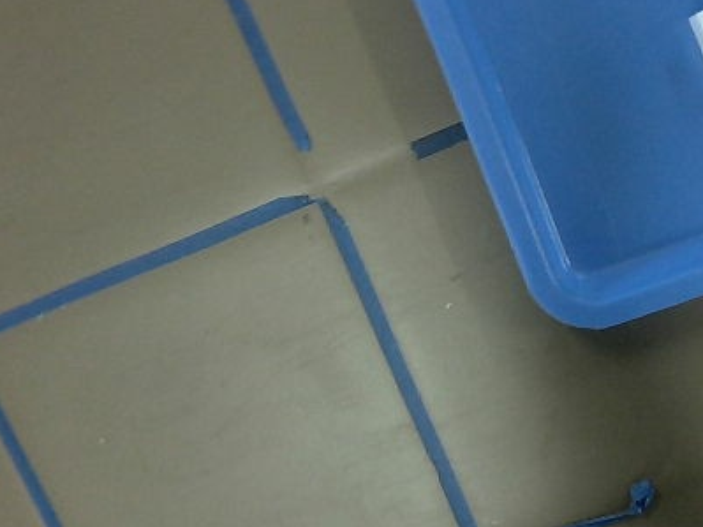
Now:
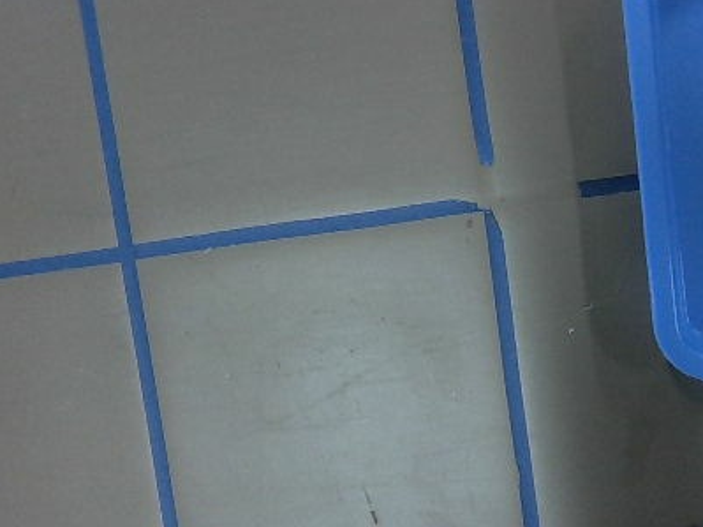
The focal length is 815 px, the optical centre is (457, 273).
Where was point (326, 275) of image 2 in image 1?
[172, 312]
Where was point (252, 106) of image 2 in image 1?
[37, 149]
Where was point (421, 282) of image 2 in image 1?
[274, 294]
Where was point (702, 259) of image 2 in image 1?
[567, 193]
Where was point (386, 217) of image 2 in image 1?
[216, 233]
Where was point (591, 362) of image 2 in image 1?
[478, 333]
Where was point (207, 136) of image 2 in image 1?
[0, 195]
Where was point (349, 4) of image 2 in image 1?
[105, 7]
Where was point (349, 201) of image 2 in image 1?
[172, 226]
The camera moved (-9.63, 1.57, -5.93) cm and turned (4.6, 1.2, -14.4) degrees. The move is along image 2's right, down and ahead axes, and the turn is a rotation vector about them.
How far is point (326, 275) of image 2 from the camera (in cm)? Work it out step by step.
Same point in image 1: (172, 312)
Lens distortion: small
Corrected for the turn = (172, 312) rotated by (-4.6, -1.2, 14.4) degrees = (143, 302)
Shift in x = 143 − 326 = -183 px
Pixels from centre = 143 − 457 = -314 px
Depth = (focal length × move right − pixels from centre × move ahead) ÷ shift = (815 × (-9.63) − (-314) × (-5.93)) ÷ (-183) = (-7848.45 − 1862.02) ÷ (-183) = -9710.47 ÷ (-183) = 53.1 cm
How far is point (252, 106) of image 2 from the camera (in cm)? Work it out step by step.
Same point in image 1: (37, 149)
Lens distortion: small
Corrected for the turn = (37, 149) rotated by (-4.6, -1.2, 14.4) degrees = (57, 112)
Shift in x = 57 − 252 = -195 px
Pixels from centre = 57 − 457 = -400 px
Depth = (focal length × move right − pixels from centre × move ahead) ÷ shift = (815 × (-9.63) − (-400) × (-5.93)) ÷ (-195) = (-7848.45 − 2372) ÷ (-195) = -10220.45 ÷ (-195) = 52.4 cm
